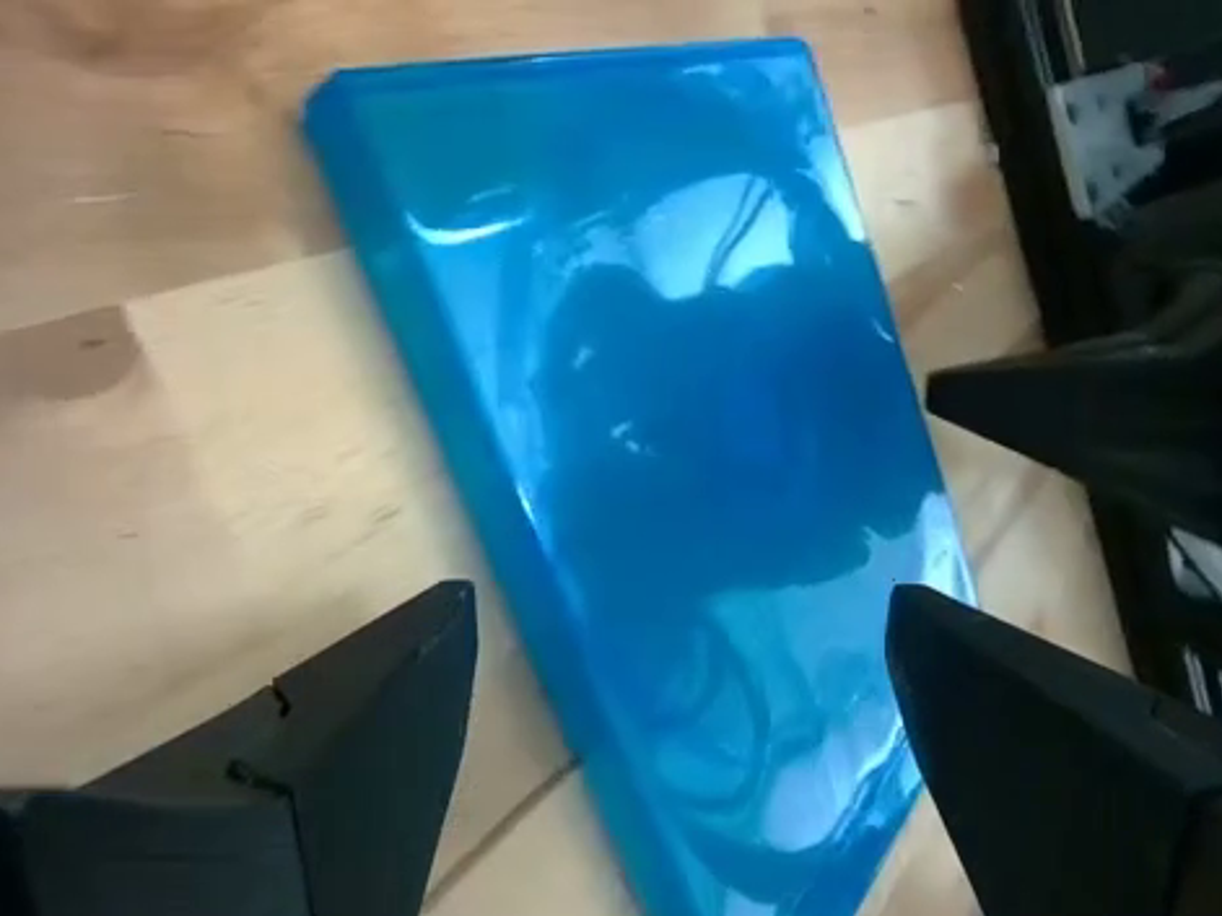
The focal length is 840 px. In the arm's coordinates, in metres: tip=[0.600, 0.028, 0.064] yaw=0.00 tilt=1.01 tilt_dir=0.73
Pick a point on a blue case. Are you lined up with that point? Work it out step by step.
Blue case: at (595, 195)
Spot straight below the gripper: (534, 629)
Offset right in the picture ≈ 0.006 m
Offset up in the picture ≈ 0.074 m
Picture right, in the arm's axes = (cos(yaw), sin(yaw)) = (cos(0.00), sin(0.00)) = (1.000, 0.000)
Picture up, in the arm's axes = (-sin(yaw), cos(yaw)) = (0.000, 1.000)
Move = offset right · picture right + offset up · picture up = 0.006 · (1.000, 0.000) + 0.074 · (0.000, 1.000) = (0.006, 0.074) m
Target = tip + move = (0.600, 0.028) + (0.006, 0.074) = (0.606, 0.102) m
Length of the move = √(0.006² + 0.074²) = 0.074 m
Lined up (within 0.02 m)? 0.074 ≥ 0.02, so no
